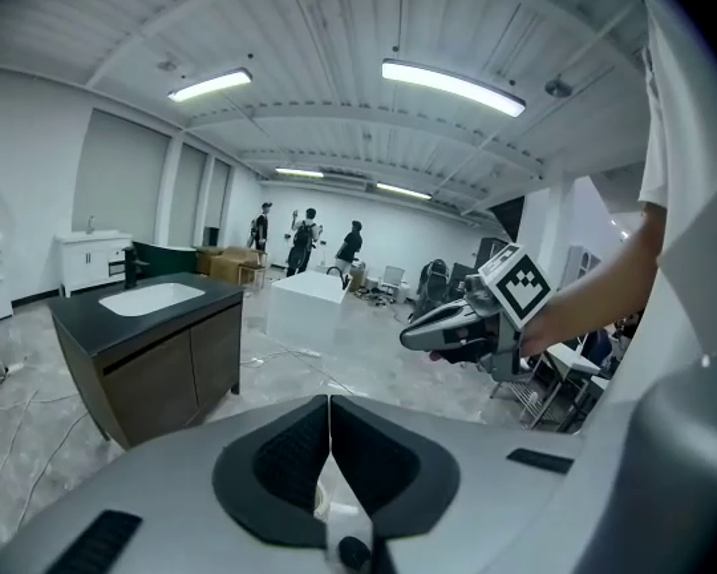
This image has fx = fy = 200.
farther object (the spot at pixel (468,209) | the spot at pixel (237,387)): the spot at pixel (468,209)
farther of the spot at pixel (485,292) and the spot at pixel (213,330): the spot at pixel (213,330)
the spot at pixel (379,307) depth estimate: 4.3 meters
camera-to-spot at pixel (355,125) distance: 2.6 meters
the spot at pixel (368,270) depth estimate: 5.5 meters
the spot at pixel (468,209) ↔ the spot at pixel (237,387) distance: 5.6 meters
